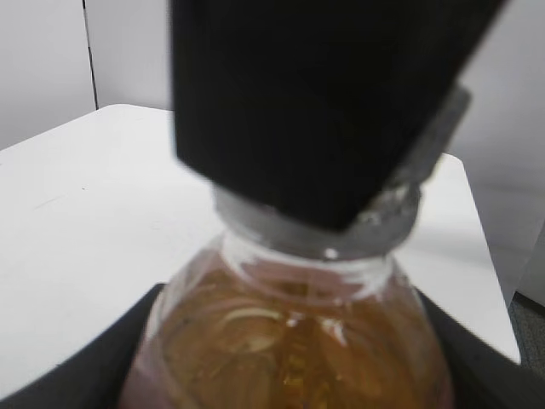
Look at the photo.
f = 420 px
how much farther the surface at column 531, row 347 is than the surface at column 195, row 219 - 0.764 meters
the surface at column 42, row 151 depth value - 0.558 meters
larger camera distance the surface at column 197, row 198 or the surface at column 468, row 319 - The surface at column 197, row 198
the surface at column 158, row 69 depth estimate - 0.745 meters
line length the surface at column 158, row 69 to the surface at column 195, row 219 - 0.410 meters
the surface at column 107, row 252 range from camera - 0.376 meters
